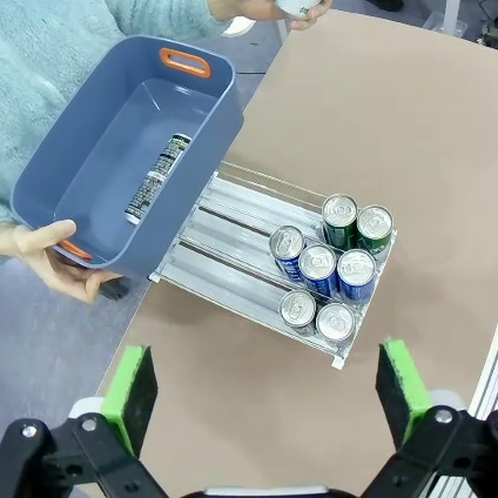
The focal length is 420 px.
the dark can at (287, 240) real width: 4.1cm
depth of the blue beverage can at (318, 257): 57.3cm
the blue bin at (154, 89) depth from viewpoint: 58.5cm
